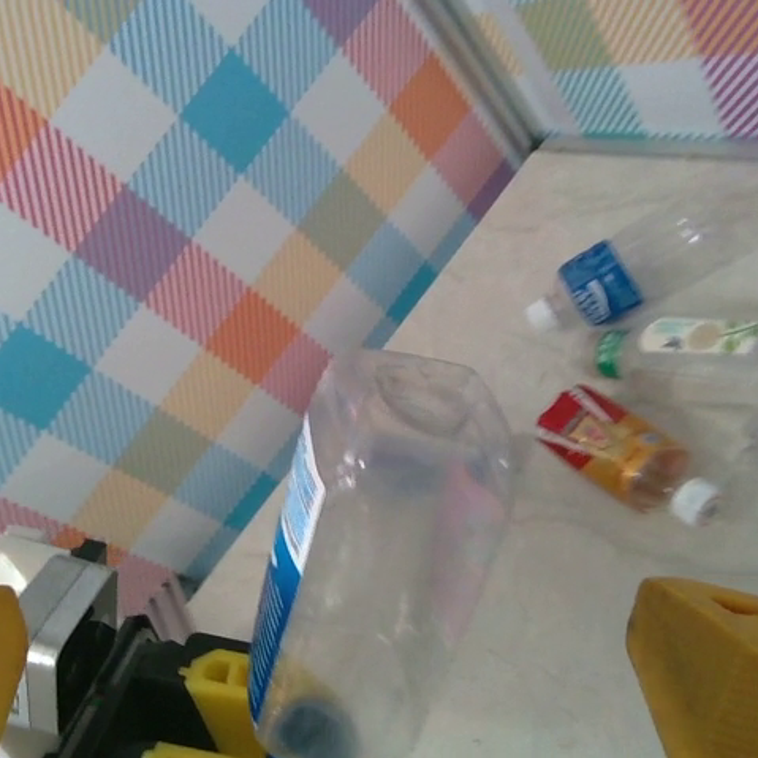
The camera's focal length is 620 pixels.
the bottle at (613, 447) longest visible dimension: 0.129 meters.
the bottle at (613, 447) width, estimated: 0.054 meters.
